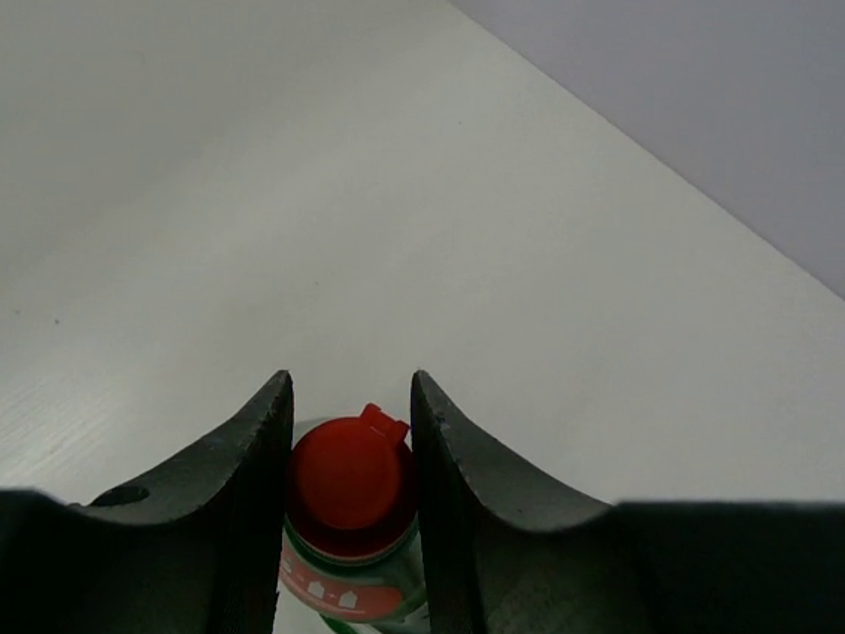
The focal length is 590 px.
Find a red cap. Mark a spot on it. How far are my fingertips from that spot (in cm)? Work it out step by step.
Where the fingertips would meet: pixel (352, 386), depth ≈ 14.9 cm
Red cap: pixel (348, 473), depth ≈ 11.7 cm
Forward = object depth − fingertip depth = 11.7 − 14.9 = -3.2 cm
Right of the fingertips ≈ 0.0 cm
Down from the fingertips ≈ 1.3 cm
Distance = √(forward² + right² + down²) = √((-3.2)² + 0.0² + 1.3²) = 3.5 cm
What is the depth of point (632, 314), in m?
0.372
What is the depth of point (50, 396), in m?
0.317
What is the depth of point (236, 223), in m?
0.374
